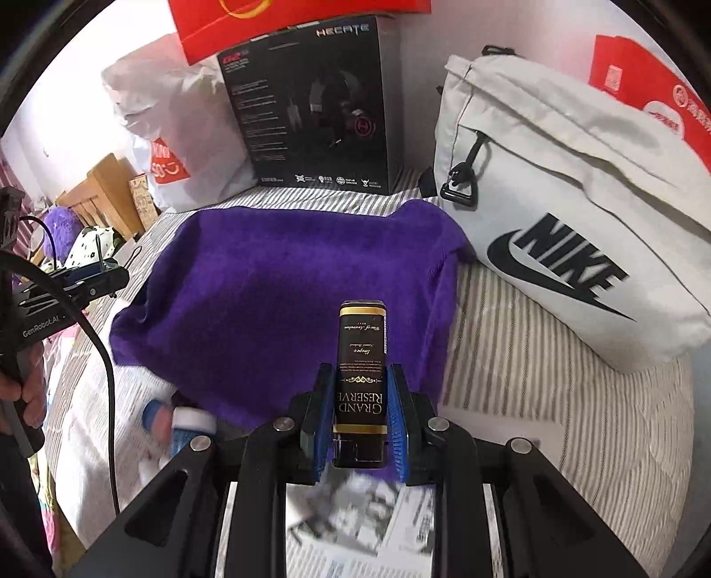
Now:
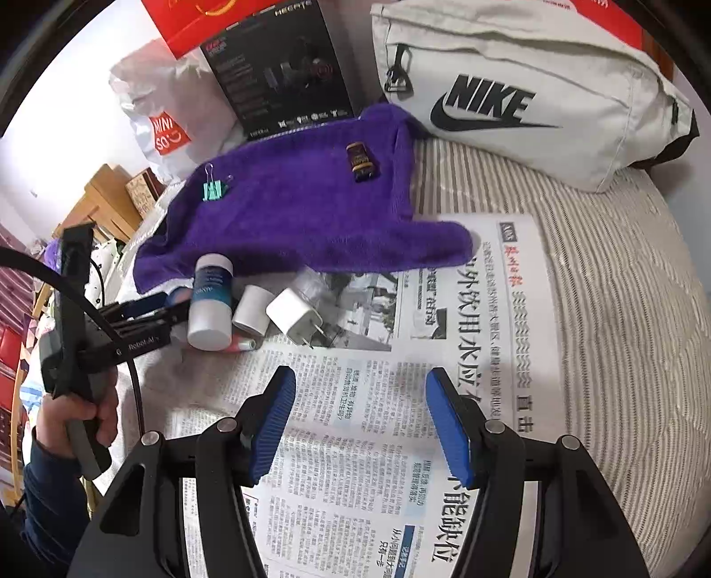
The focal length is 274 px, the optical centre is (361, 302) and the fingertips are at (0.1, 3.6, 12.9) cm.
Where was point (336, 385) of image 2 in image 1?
[320, 572]
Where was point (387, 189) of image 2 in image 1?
[416, 344]
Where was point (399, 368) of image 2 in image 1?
[381, 571]
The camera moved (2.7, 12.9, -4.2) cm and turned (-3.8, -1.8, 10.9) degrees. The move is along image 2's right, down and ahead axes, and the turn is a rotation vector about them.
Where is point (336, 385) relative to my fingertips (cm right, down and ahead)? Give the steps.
Same point in image 1: (320, 572)
Lens distortion: too large to triangulate
Estimated depth ≈ 17.6 cm
Right of the camera ≈ -1.6 cm
Down from the camera ≈ 5.5 cm
From the fingertips = (right, down, depth) - fingertips = (-1.6, 5.5, 17.6) - (0.1, 3.6, 12.9) = (-1.7, 1.9, 4.7) cm
Between the fingers? no
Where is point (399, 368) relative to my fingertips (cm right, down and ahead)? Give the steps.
Same point in image 1: (381, 571)
Lens distortion: too large to triangulate
Estimated depth ≈ 17.2 cm
Right of the camera ≈ 2.4 cm
Down from the camera ≈ 4.3 cm
From the fingertips = (right, down, depth) - fingertips = (2.4, 4.3, 17.2) - (0.1, 3.6, 12.9) = (2.3, 0.7, 4.3) cm
Between the fingers? no
